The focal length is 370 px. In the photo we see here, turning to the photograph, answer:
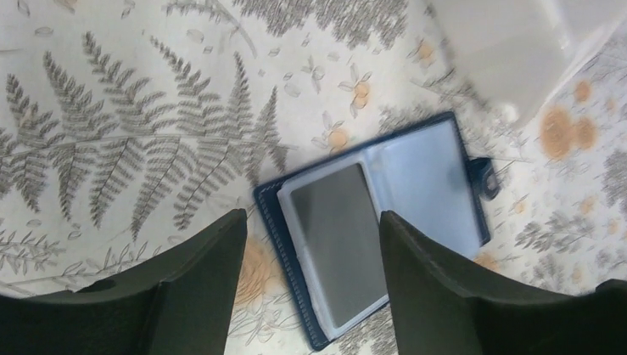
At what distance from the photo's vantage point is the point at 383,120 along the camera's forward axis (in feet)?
0.789

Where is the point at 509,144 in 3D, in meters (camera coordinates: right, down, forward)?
(0.157, -0.026, 0.288)

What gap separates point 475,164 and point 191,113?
193mm

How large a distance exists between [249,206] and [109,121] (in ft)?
0.269

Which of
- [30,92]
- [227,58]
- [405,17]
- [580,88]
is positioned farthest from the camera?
[580,88]

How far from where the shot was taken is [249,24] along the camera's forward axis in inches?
8.07

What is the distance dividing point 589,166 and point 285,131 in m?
0.296

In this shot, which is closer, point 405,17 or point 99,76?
point 99,76

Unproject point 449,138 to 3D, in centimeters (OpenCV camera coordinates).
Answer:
(9.4, -2.7, 25.1)

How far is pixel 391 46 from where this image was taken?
24.3cm

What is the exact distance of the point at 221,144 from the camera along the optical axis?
20.0 centimetres

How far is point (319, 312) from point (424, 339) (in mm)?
118

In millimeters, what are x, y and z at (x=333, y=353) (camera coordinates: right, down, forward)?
(12, 110, 228)

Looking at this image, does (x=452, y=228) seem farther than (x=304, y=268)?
Yes

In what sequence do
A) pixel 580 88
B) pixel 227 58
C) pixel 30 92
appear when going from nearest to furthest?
pixel 30 92 < pixel 227 58 < pixel 580 88

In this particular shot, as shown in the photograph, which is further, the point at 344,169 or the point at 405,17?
the point at 405,17

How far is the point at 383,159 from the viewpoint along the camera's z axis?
23.0 centimetres

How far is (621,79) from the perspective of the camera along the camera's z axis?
1.150ft

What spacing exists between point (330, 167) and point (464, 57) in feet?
0.437

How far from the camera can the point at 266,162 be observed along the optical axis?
21.0 cm

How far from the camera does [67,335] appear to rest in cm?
5.1

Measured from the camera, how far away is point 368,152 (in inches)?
9.02

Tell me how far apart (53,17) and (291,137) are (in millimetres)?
128
